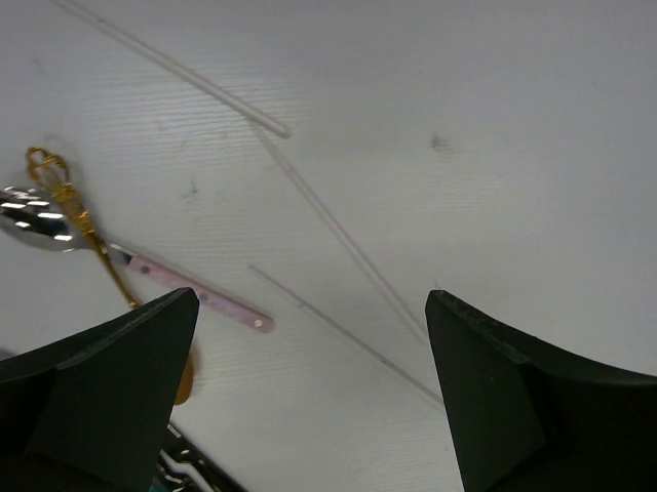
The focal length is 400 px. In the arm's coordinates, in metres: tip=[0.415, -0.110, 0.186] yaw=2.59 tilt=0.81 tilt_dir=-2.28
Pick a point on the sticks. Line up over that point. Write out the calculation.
Sticks: at (339, 236)
Going straight down, the gripper lands at: (283, 255)
Gap right in the image ~ 0.044 m
Gap up in the image ~ 0.014 m
Image right, in the arm's axes = (cos(yaw), sin(yaw)) = (cos(2.59), sin(2.59)) = (-0.852, 0.524)
Image up, in the arm's axes = (-sin(yaw), cos(yaw)) = (-0.524, -0.852)
Move = gap right * image right + gap up * image up = 0.044 * (-0.852, 0.524) + 0.014 * (-0.524, -0.852) = (-0.045, 0.011) m
Goal = tip + move = (0.415, -0.110) + (-0.045, 0.011) = (0.370, -0.099) m
Distance to move = sqrt((-0.045)**2 + 0.011**2) = 0.046 m
Lined up before the move (within 0.02 m)? 0.046 >= 0.02, so no
